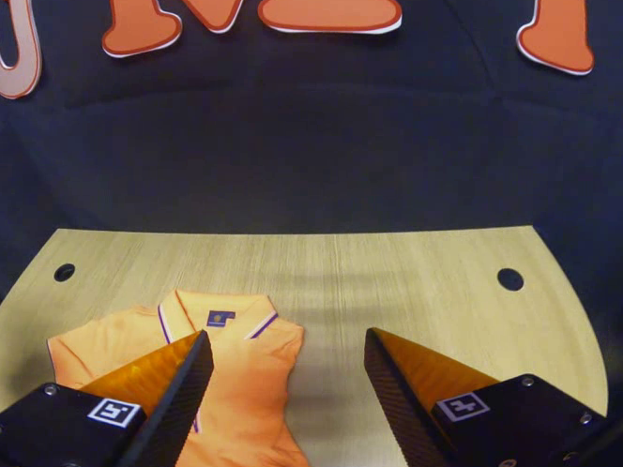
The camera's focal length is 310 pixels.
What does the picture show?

An orange collared shirt lies on a light wooden table in front of a dark cloth with orange letters, with two gripper fingers in the foreground.

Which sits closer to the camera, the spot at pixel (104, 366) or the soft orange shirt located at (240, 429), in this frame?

the soft orange shirt located at (240, 429)

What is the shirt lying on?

The shirt is lying on the wooden table.

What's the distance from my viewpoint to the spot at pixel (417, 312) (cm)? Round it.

42 cm

